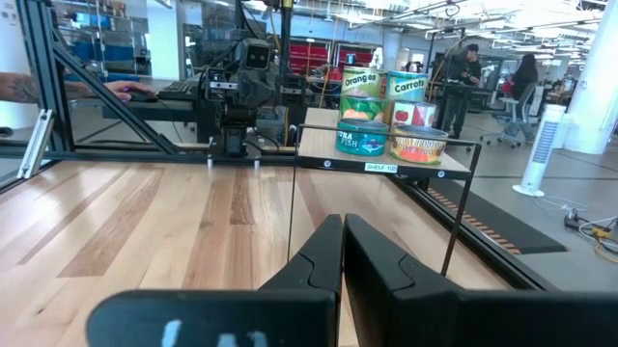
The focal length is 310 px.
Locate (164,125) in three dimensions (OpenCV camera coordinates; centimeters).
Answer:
(-53.9, -18.2, 113.4)

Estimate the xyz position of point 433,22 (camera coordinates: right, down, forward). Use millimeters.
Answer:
(1417, -1831, 3732)

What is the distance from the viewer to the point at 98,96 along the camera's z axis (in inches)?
26.70

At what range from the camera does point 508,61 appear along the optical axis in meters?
4.06

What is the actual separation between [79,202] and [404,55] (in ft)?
12.84

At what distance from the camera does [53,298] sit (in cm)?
31.4

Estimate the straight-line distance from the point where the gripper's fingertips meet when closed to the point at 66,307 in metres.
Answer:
0.34

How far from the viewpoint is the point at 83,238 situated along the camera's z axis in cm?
41.4

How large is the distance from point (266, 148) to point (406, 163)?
512 mm

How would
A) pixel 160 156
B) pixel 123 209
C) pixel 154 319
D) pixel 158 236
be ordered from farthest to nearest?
pixel 160 156
pixel 123 209
pixel 158 236
pixel 154 319

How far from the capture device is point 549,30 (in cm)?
391.9

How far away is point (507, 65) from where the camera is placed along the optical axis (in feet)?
13.45

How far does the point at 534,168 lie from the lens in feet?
9.43

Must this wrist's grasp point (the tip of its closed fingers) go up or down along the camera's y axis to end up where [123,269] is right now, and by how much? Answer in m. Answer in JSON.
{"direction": "down", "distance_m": 0.090}

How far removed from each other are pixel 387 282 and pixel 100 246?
45.2 cm

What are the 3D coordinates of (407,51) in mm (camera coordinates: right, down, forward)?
(1134, -1506, 3794)

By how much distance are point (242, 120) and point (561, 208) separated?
304.1cm

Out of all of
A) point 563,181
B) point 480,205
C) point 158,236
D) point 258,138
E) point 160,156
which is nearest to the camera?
point 158,236

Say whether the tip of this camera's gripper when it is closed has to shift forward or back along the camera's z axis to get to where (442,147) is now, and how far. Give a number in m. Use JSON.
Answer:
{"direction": "forward", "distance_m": 0.259}

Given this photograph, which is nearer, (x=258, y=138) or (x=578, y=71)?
(x=258, y=138)

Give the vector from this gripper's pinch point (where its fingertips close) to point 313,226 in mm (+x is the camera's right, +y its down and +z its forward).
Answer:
(-12, 62, 392)

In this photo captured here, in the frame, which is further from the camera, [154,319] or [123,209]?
[123,209]

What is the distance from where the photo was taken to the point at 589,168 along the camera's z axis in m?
3.93

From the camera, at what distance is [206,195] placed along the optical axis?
575 millimetres

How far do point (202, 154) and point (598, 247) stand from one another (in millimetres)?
2619

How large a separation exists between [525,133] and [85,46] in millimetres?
5460

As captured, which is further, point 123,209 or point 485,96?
point 485,96
